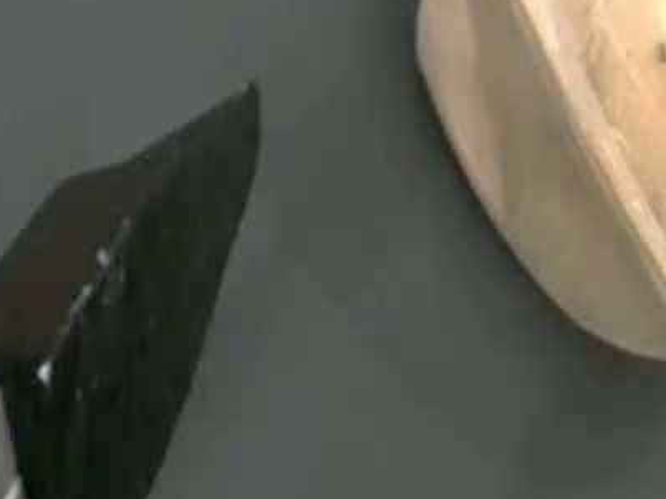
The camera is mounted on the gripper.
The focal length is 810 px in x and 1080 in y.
Input: Pick the farther one: the spot at pixel <585, 483> or the spot at pixel <302, 435>. Tell me briefly.
Output: the spot at pixel <585, 483>
Input: How far does the camera sit from the spot at pixel <43, 430> in millimetres? Tell me briefly.
Output: Roughly 86 mm from the viewpoint.
Input: Who is nearer to the camera, the spot at pixel <612, 450> or the spot at pixel <111, 335>? Answer in a sentence.
Output: The spot at pixel <111, 335> is nearer the lens.
